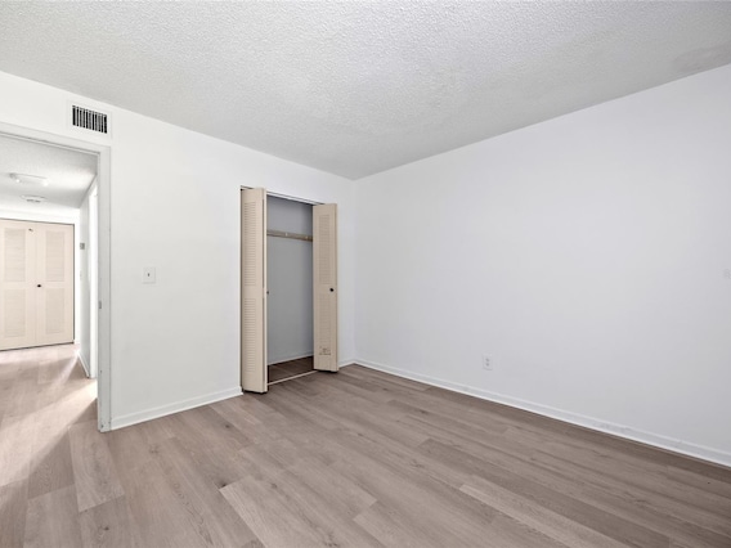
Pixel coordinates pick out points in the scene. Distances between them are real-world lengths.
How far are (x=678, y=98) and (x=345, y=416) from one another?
132 inches

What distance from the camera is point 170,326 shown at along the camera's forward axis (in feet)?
9.17

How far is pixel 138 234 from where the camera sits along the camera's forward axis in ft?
8.64

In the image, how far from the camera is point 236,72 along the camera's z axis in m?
2.11

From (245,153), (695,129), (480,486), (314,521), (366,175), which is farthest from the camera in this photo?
(366,175)

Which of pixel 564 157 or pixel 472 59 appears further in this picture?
pixel 564 157

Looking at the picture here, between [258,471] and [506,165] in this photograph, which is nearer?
[258,471]

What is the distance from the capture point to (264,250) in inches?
130

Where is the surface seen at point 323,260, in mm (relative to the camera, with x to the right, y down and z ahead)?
(-537, -171, 4132)

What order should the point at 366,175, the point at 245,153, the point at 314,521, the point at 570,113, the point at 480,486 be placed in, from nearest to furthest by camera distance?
the point at 314,521
the point at 480,486
the point at 570,113
the point at 245,153
the point at 366,175

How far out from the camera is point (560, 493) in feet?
5.94

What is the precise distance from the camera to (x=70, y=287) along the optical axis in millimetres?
5751

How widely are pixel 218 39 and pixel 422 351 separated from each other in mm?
3275

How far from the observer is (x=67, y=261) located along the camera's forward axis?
573 centimetres

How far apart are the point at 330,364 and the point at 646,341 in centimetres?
299

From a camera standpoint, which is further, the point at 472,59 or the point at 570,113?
the point at 570,113

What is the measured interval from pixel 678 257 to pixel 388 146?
2499 millimetres

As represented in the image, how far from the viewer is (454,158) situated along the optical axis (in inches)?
137

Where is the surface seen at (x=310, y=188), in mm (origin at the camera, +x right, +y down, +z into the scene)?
(-678, -1051, 3992)

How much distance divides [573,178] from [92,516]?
381cm

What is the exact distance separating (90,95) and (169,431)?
258 cm

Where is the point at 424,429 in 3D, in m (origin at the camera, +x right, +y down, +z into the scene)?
(0.45, 1.21, 2.56)

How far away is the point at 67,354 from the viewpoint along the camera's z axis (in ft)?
16.3
